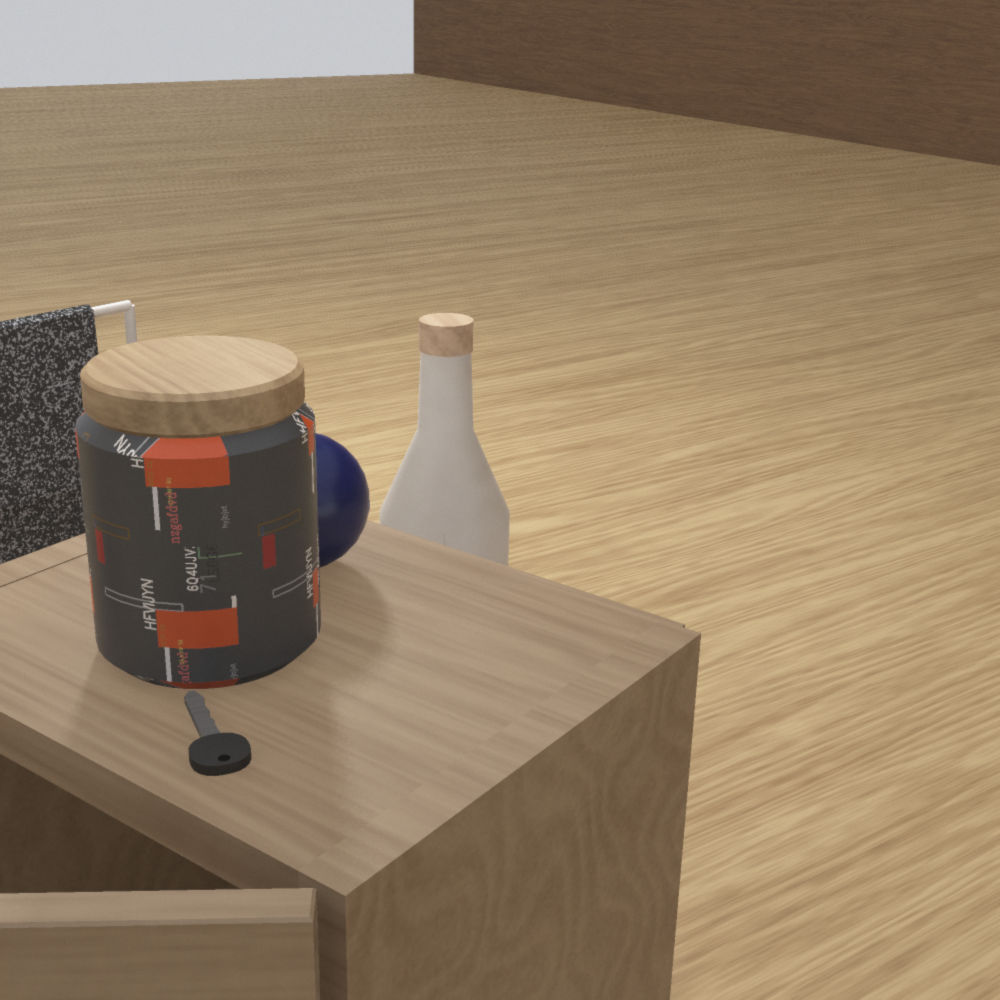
**Question:** Check which of the jar at (x=200, y=509) and pixel (x=130, y=876) is farther from the camera.
**Answer:** pixel (x=130, y=876)

**Question:** The key at (x=214, y=743) is how far from the camera?
**Answer:** about 435 millimeters

**Question:** Quick one: depth of pixel (x=809, y=89)?
**Answer:** about 3997 millimeters

**Question:** In this picture, how far from the camera is pixel (x=27, y=306)?
**Answer:** about 1973 millimeters

